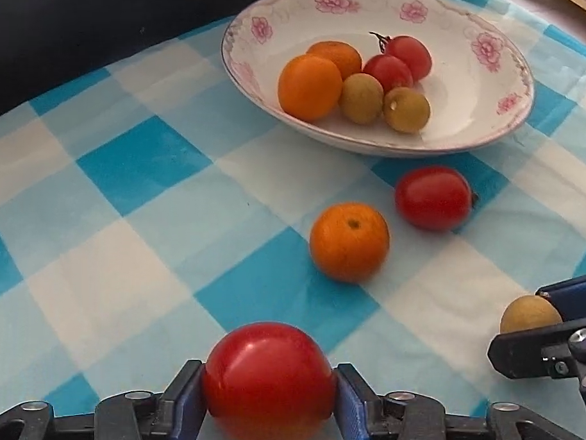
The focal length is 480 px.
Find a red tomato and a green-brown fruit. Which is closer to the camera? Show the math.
Red tomato: pixel (268, 381), depth ≈ 12.8 cm
Green-brown fruit: pixel (361, 98), depth ≈ 23.3 cm
Comparison: 12.8 < 23.3
Closer to the camera: red tomato
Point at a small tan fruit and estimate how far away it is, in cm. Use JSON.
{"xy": [529, 312], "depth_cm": 16.5}
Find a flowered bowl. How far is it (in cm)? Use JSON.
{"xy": [479, 86], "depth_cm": 26.8}
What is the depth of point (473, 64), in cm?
27.7
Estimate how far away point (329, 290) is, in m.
0.201
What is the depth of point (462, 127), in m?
0.249
